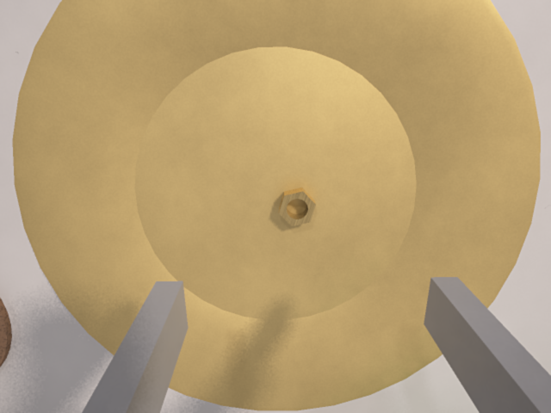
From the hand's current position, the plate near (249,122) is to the left.
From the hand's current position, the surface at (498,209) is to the right.
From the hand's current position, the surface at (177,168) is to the left.
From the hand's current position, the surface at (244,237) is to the left.
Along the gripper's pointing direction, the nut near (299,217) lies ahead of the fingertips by 74 mm.
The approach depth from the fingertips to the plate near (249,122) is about 82 mm.
